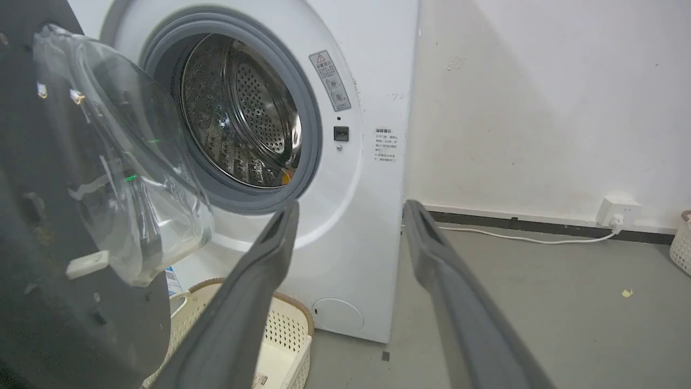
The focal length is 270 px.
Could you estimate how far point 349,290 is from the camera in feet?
1.69

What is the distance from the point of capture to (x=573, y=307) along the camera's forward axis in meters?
0.66

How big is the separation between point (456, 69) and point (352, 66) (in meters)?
0.58

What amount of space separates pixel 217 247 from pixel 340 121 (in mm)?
385

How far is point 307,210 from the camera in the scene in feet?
1.55

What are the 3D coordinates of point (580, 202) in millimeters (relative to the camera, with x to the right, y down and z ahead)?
(788, 35, 857)

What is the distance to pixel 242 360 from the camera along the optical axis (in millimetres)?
61

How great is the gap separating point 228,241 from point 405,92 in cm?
45.0

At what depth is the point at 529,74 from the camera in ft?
2.38

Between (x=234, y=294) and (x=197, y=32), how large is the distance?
0.44 m

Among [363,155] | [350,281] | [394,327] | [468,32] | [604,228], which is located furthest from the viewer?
[604,228]

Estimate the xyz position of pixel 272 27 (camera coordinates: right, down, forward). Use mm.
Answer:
(-97, -221, 348)

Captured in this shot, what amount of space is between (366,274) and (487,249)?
1.898 feet

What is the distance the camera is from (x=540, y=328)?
61.5 cm

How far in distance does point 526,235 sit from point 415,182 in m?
0.42

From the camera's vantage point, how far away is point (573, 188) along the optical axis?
840mm

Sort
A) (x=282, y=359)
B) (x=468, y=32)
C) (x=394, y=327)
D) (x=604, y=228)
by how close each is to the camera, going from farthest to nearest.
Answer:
(x=604, y=228), (x=468, y=32), (x=394, y=327), (x=282, y=359)

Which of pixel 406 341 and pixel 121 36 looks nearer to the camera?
pixel 121 36

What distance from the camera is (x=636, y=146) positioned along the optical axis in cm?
73.9

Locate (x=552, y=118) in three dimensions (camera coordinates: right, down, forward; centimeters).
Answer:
(61.4, -22.0, 76.2)

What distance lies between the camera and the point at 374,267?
0.47 meters

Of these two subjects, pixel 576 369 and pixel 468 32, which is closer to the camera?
pixel 576 369

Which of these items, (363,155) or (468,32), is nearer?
(363,155)
